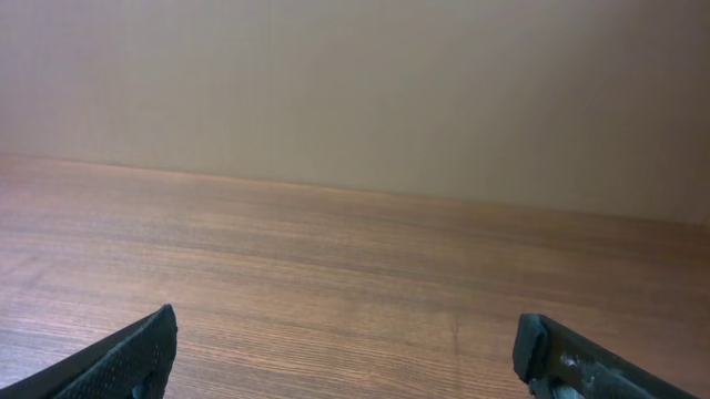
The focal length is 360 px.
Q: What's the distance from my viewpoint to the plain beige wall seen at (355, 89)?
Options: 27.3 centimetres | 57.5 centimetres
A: 57.5 centimetres
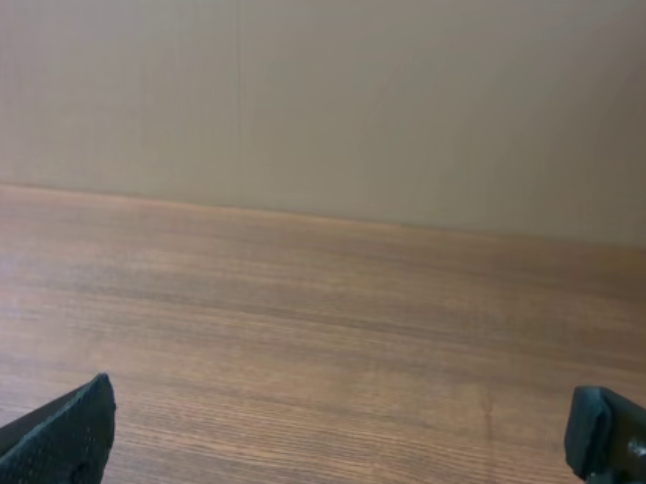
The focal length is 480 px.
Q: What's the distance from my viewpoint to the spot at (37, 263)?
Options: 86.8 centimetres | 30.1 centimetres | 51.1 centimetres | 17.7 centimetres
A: 51.1 centimetres
